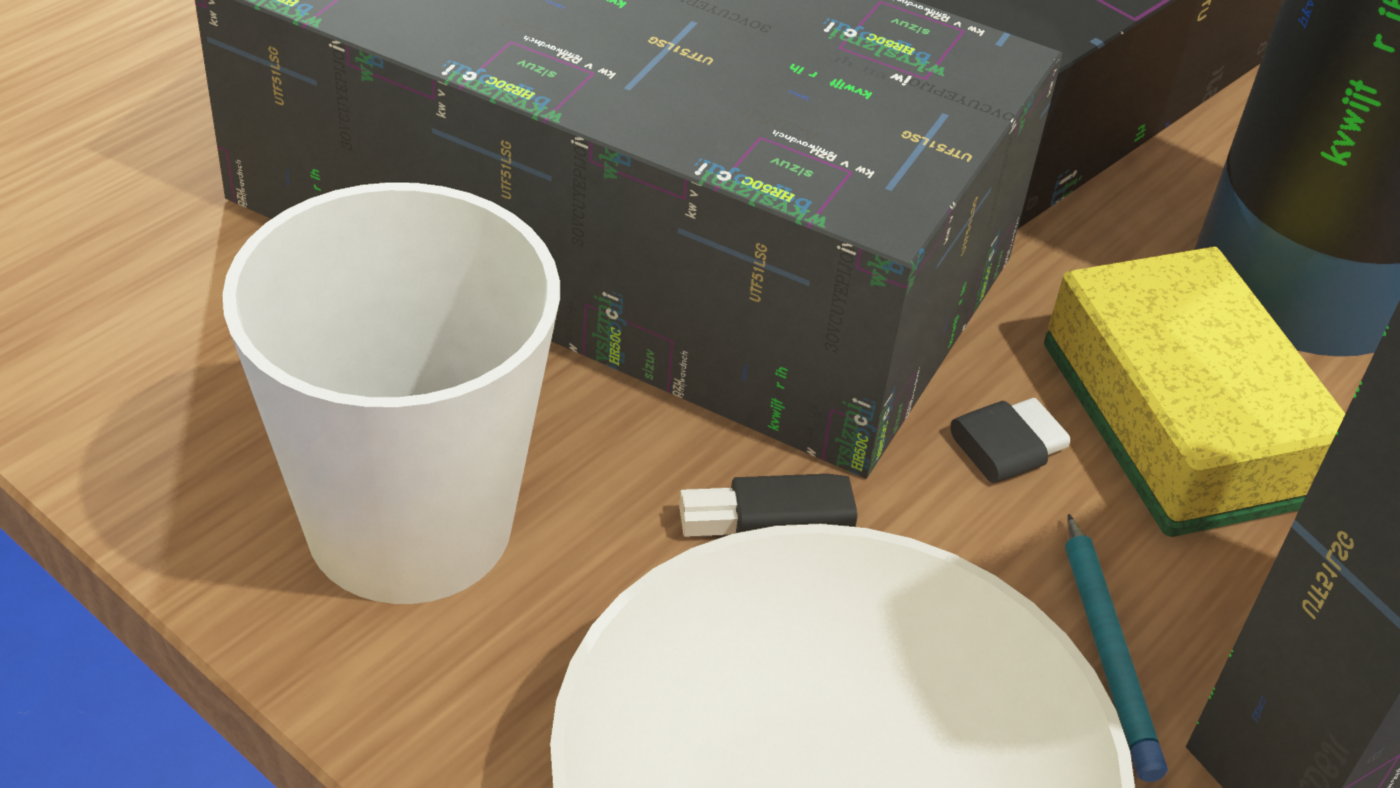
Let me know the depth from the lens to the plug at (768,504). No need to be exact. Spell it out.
forty-nine centimetres
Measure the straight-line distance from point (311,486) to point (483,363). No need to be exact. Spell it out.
seven centimetres
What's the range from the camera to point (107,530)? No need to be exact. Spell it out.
forty-nine centimetres
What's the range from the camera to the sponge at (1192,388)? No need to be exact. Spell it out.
fifty-one centimetres
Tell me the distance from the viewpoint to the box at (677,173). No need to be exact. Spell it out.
forty-eight centimetres
